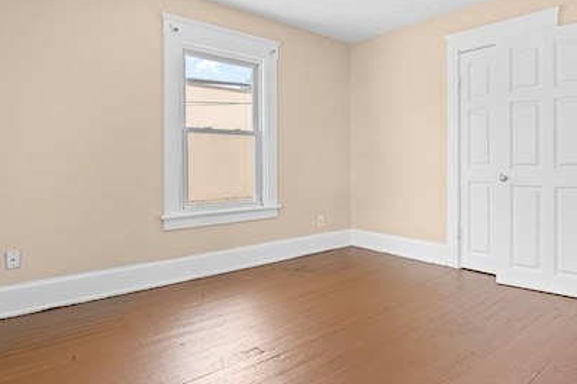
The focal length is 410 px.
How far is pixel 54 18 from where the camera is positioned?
3.32 meters

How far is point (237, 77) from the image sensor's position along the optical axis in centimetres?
439

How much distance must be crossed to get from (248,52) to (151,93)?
1111mm

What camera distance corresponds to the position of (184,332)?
109 inches

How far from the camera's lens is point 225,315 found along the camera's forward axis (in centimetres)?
303

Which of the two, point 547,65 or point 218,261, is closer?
point 547,65

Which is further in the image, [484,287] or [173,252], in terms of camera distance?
[173,252]

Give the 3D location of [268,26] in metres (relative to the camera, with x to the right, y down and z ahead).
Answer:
(-0.18, -1.80, 4.47)

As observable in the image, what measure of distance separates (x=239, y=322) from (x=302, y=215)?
212cm

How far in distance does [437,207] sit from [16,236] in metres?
3.61

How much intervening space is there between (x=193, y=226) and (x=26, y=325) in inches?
55.7

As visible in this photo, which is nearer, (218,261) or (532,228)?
(532,228)

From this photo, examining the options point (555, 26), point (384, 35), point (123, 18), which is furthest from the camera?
point (384, 35)

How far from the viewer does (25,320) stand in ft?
10.3

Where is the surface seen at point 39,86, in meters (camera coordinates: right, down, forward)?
(-1.76, -0.78, 3.29)

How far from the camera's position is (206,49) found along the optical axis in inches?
160

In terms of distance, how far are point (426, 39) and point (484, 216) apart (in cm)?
201

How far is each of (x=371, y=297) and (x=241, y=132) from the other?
222 centimetres

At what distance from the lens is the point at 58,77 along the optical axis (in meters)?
3.35

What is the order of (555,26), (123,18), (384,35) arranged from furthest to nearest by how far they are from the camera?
(384,35) > (123,18) > (555,26)

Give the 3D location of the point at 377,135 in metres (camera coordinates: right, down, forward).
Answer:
(1.12, -0.70, 4.86)

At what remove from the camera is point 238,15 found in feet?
13.9

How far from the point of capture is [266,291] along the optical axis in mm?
3532
